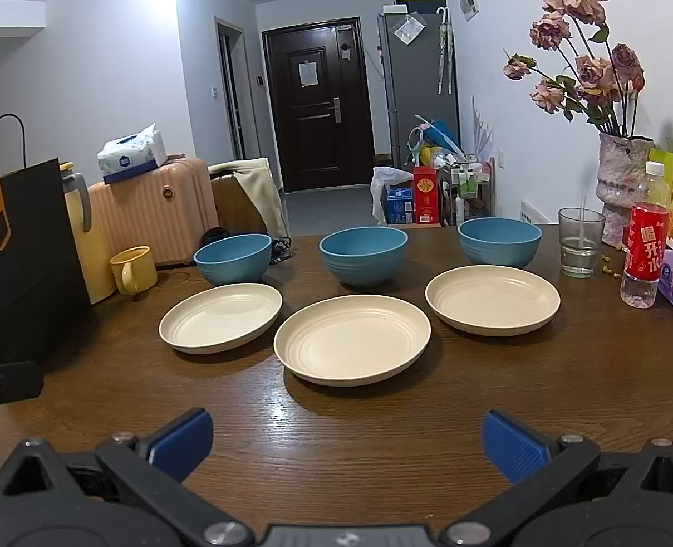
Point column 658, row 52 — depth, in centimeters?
Looks like 56.1 cm.
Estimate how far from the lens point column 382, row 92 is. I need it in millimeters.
I'd say 4822 mm.
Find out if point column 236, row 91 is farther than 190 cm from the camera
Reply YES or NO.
YES
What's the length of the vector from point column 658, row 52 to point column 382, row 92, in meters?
They're about 4.627 m apart.
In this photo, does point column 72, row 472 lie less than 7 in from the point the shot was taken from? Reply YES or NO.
YES
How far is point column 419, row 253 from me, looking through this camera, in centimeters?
The camera is 81.1 cm from point column 419, row 253.
